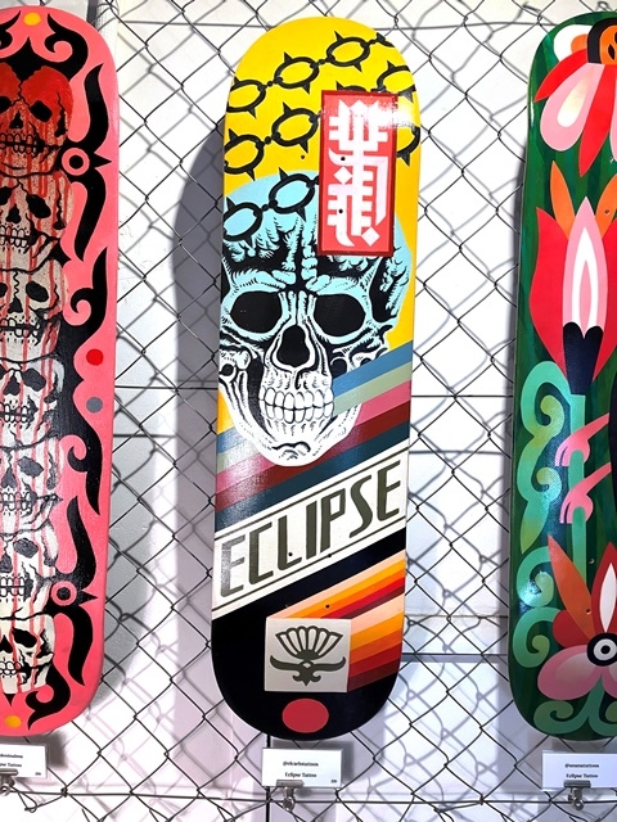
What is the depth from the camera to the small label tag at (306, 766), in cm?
75.0
